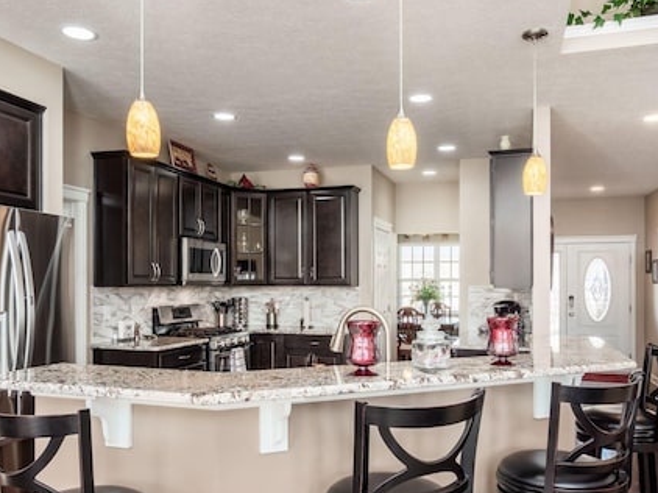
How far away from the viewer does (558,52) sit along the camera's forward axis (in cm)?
356

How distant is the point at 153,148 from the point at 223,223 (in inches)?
166

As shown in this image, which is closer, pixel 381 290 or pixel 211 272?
pixel 211 272

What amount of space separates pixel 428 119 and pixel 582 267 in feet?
18.2

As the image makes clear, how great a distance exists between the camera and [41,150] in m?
3.65

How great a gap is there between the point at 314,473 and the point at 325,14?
6.94 feet

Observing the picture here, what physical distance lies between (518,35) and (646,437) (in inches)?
82.1

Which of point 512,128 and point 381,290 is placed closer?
point 512,128

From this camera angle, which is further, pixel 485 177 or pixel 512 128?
pixel 485 177

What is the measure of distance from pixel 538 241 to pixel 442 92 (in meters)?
1.31

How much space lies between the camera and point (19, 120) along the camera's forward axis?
11.5 feet

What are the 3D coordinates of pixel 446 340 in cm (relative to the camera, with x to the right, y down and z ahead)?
(45, 36, 235)

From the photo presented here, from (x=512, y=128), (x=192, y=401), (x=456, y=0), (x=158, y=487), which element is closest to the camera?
(x=192, y=401)

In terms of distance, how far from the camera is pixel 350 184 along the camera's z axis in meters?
6.77

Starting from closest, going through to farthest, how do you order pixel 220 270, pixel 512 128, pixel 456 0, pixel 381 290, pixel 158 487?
1. pixel 158 487
2. pixel 456 0
3. pixel 512 128
4. pixel 220 270
5. pixel 381 290

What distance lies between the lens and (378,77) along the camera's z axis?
3.99m

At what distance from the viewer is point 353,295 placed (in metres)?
6.77

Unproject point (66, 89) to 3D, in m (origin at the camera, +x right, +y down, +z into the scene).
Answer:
(-1.75, -1.04, 4.25)

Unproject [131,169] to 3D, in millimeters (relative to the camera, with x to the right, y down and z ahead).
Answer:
(-1533, -594, 4924)

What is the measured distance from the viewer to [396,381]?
2030 mm

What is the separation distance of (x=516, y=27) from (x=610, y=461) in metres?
2.15

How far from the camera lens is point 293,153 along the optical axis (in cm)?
626

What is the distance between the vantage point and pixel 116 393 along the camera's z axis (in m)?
1.86
